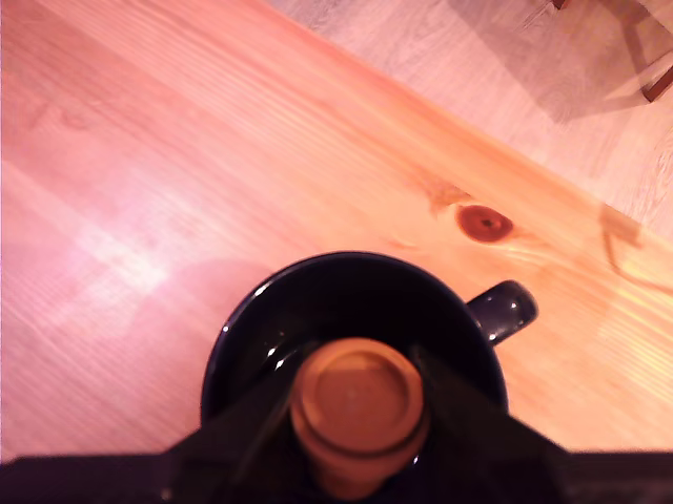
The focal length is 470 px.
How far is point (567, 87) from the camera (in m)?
1.280
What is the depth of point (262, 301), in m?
0.137
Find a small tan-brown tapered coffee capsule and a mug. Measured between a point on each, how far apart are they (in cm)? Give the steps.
Small tan-brown tapered coffee capsule: pixel (361, 422), depth ≈ 9.6 cm
Mug: pixel (326, 298), depth ≈ 15.9 cm
Difference in the image plane ≈ 2.1 cm
Depth difference = 15.9 − 9.6 = 6.3 cm
Total distance = √(difference in the image plane² + depth difference²) = √(2.1² + 6.3²) = 6.6 cm
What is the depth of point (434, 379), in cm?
10.4
